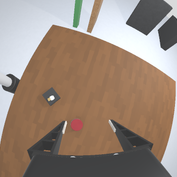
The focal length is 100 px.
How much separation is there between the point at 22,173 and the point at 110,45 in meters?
0.881

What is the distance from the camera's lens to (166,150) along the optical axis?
57.51 inches

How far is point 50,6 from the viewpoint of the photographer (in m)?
1.655

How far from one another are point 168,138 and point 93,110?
0.611 metres

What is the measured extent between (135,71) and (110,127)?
0.350 m

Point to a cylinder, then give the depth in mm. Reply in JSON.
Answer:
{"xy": [76, 124], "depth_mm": 418}

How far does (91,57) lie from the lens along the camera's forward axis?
0.532m

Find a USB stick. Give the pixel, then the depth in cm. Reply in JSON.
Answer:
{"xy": [51, 98], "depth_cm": 42.0}

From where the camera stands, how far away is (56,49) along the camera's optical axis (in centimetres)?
50.4

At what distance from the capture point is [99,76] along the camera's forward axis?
516mm

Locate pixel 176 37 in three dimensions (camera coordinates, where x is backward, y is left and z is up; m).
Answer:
(-1.469, -1.936, 1.088)

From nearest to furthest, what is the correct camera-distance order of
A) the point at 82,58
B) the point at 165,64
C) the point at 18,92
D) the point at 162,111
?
1. the point at 18,92
2. the point at 82,58
3. the point at 162,111
4. the point at 165,64

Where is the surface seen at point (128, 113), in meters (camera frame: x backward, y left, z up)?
(-0.505, -0.209, -0.130)

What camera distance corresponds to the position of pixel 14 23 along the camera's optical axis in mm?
1418

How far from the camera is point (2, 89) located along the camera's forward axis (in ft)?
3.807

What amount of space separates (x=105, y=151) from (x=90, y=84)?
346 mm

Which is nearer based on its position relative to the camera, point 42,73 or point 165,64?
point 42,73

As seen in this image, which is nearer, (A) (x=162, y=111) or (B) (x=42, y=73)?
(B) (x=42, y=73)

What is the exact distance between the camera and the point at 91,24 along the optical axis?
1443 millimetres
